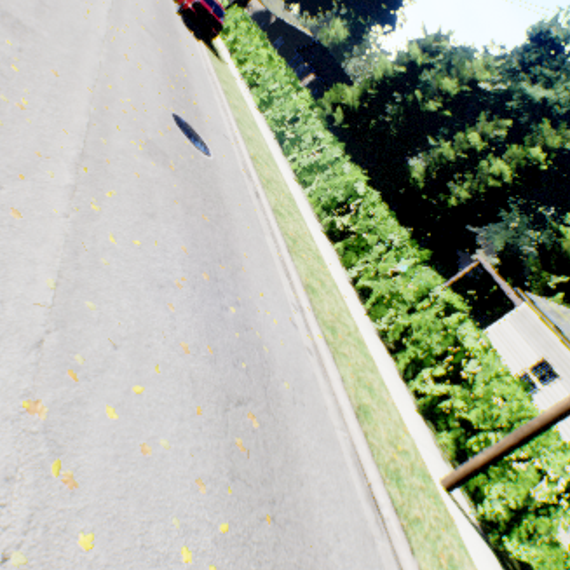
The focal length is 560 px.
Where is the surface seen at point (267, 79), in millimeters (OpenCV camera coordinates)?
(-808, -9256, 23794)

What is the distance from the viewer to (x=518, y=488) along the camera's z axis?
896 cm

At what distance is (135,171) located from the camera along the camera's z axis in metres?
6.87

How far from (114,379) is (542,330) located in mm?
19145

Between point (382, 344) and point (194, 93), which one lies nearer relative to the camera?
point (382, 344)

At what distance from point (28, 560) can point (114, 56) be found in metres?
8.99

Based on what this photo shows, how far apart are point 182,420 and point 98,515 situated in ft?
4.11

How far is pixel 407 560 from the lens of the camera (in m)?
6.11

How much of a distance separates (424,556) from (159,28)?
1530cm

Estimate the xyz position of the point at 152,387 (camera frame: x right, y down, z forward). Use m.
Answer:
(-1.02, 0.75, 4.36)

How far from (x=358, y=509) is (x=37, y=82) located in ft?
19.2

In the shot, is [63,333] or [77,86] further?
[77,86]

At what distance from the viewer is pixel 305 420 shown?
6.44 m

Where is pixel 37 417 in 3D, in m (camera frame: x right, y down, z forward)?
(-1.42, 0.73, 3.24)

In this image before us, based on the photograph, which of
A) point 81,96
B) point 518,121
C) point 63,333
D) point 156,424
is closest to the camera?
point 63,333

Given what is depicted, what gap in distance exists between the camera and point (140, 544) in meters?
3.36

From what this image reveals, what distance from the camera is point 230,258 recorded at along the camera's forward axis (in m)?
7.81

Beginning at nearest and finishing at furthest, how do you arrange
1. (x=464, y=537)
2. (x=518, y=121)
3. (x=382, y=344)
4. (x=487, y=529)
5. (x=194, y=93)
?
(x=464, y=537)
(x=487, y=529)
(x=382, y=344)
(x=194, y=93)
(x=518, y=121)

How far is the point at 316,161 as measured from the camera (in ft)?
56.4

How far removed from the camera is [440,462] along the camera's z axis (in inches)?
378

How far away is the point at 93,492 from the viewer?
328 centimetres

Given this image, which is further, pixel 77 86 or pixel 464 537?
pixel 464 537

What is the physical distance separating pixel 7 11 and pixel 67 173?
3.19 meters
